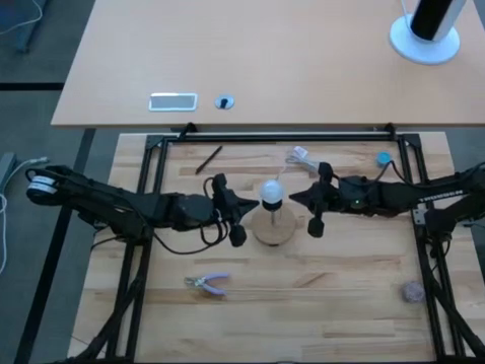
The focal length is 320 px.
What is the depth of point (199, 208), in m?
0.69
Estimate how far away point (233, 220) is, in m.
0.81
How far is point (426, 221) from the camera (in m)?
0.92
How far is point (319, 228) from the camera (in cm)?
78.1
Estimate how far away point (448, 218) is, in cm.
85.5
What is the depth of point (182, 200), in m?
0.69
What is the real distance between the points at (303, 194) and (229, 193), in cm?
19.7
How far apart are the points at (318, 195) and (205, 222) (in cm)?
27.4
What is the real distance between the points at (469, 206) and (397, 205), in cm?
20.6
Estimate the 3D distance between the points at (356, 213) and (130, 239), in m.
0.62
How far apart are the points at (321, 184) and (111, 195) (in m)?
0.47
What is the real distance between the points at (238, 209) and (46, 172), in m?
0.43
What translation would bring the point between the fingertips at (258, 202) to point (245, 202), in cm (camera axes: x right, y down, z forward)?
-3.3, -0.2, -2.7
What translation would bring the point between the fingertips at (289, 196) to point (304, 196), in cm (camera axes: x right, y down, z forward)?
3.9, -0.1, -1.7
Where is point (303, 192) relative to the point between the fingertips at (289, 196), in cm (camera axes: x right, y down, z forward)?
3.6, -1.1, -2.4
